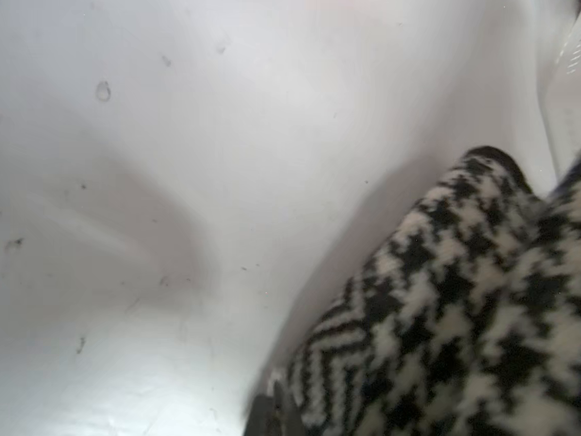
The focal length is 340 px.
Q: Is point x=193, y=38 more distant from the camera than 7 centimeters? True or false?
A: true
Q: Of point x=392, y=46 and point x=176, y=215, which is a longer way from the camera?
A: point x=392, y=46
Q: Please compute the straight-line distance between point x=74, y=395 and point x=59, y=25. No need to be exact.
A: about 10 centimeters
Q: Point x=74, y=395 — depth? No need to be exact.
A: about 10 centimeters
Q: what is distance of point x=6, y=269 to the camera
No need to be exact.
A: about 9 centimeters
Q: Depth check: which is nearer the camera, point x=554, y=30 or point x=59, y=25?
A: point x=59, y=25
